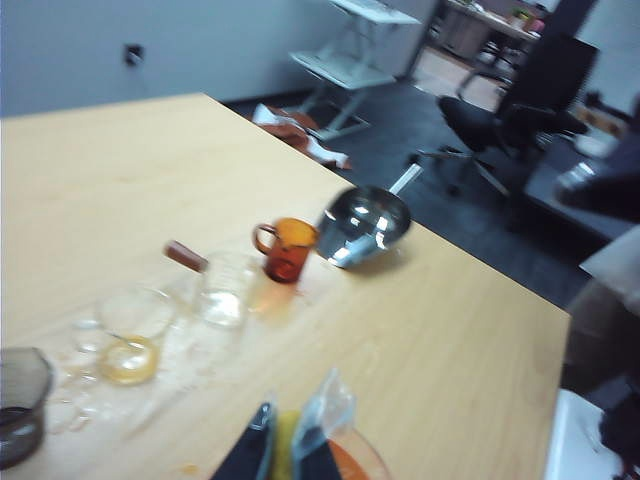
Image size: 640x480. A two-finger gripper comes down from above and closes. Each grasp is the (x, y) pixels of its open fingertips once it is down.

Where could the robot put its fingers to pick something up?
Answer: [[247, 233], [315, 259]]

